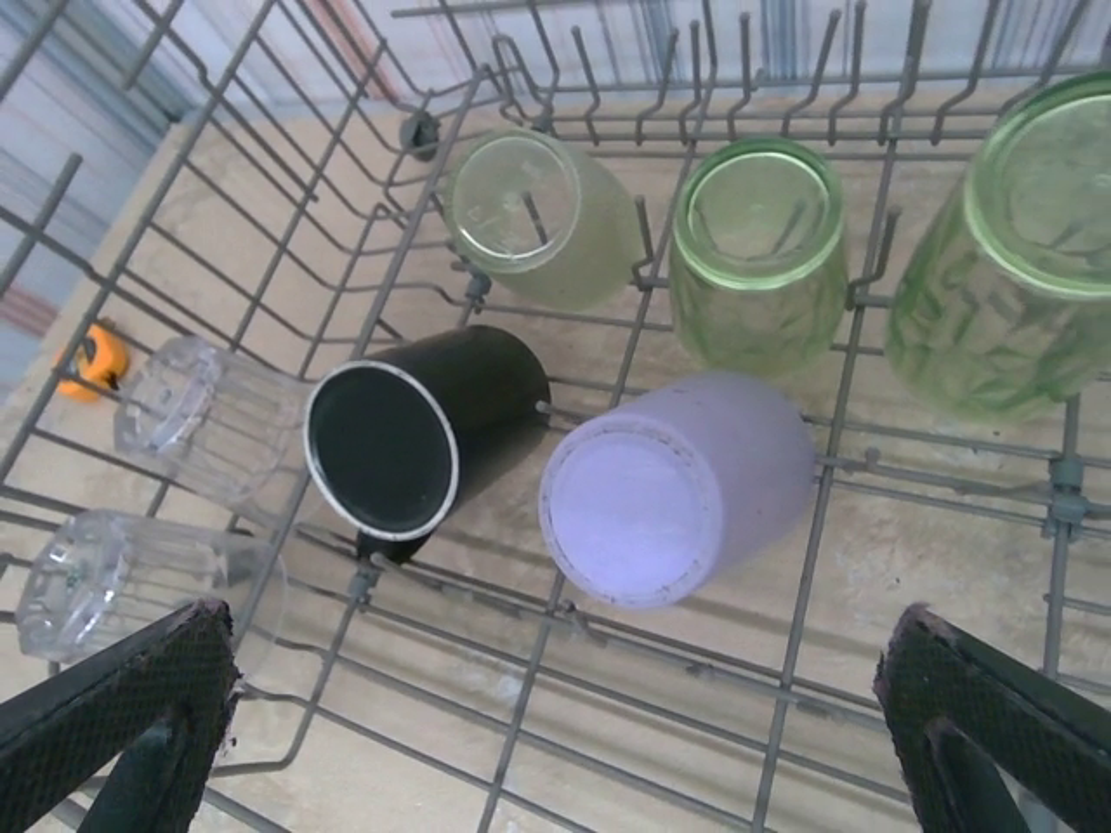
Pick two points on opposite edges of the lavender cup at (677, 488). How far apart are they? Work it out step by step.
Physical span ≈ 5.7 cm
Edges: (631, 402), (721, 569)
Apparent span = √((721 - 631)² + (569 - 402)²) = 190 px
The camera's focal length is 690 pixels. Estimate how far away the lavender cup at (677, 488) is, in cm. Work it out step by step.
Distance from the camera = focal length × physical span / apparent span = 690 × 5.7 / 190 = 20.7 cm
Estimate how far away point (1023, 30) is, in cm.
38.7
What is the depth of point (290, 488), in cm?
36.4
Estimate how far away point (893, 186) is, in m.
0.390
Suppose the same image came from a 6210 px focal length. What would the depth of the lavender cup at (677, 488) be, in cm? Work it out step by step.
Distance from the camera = focal length × physical span / apparent span = 6210 × 5.7 / 190 = 186.3 cm
